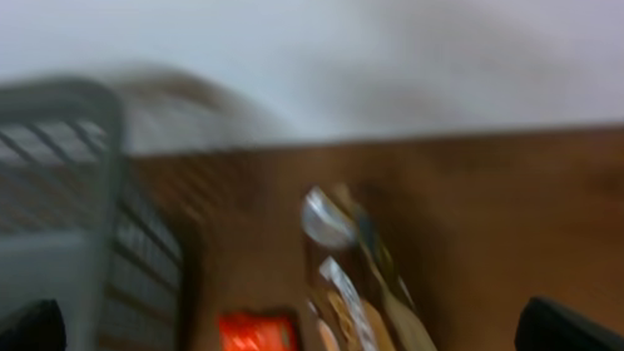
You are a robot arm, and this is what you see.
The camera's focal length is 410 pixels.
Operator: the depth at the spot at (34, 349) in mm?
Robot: 82
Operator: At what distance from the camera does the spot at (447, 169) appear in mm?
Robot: 568
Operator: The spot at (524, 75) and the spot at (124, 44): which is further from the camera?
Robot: spot at (524, 75)
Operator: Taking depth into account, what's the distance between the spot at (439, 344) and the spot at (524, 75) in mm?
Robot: 333
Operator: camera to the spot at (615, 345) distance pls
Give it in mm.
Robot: 71
